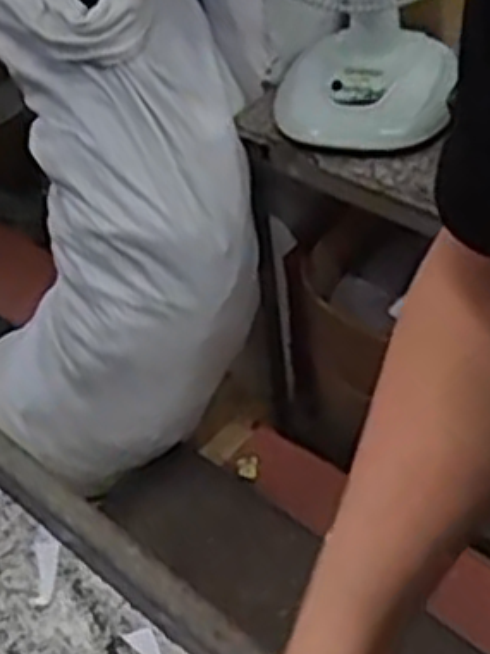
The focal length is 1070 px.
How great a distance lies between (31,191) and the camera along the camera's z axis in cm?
265.5

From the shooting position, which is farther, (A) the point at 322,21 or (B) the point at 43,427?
(B) the point at 43,427

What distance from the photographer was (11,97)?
248.2cm

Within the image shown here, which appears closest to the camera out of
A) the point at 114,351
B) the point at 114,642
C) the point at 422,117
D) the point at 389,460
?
the point at 389,460

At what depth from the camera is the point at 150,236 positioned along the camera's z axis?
1509mm

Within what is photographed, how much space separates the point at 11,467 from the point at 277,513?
3.403 ft

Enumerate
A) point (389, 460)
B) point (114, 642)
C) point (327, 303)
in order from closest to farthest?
1. point (389, 460)
2. point (114, 642)
3. point (327, 303)

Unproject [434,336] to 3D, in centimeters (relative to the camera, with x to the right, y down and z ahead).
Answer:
(8.4, 0.4, 49.0)

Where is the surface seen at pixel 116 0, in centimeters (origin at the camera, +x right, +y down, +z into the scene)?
(-17.1, -43.4, 141.1)

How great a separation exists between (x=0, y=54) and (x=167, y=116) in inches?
10.64

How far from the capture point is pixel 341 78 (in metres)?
1.46

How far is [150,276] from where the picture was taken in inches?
60.46

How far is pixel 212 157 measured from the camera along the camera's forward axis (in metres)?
1.53

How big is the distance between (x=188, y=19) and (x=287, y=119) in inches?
7.82

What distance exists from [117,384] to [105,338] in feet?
0.23

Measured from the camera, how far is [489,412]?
0.48 metres

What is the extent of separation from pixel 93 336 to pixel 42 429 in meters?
0.27

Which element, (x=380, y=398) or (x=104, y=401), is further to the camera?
(x=104, y=401)

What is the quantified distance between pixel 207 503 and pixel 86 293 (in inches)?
15.87

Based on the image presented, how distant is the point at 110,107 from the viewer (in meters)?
1.45

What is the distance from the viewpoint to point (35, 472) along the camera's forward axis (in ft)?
2.35

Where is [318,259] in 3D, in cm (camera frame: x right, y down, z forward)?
(11.8, -11.0, 175.3)

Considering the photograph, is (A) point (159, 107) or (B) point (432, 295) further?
(A) point (159, 107)
